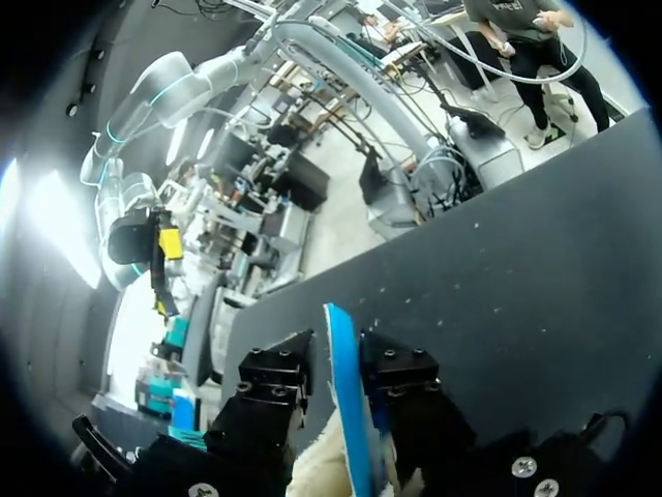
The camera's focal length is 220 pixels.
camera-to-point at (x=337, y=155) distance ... 259.5 centimeters
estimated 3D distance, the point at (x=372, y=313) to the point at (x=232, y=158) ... 225.2 centimeters
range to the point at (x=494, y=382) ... 11.4 centimeters
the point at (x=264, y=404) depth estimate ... 6.2 centimeters
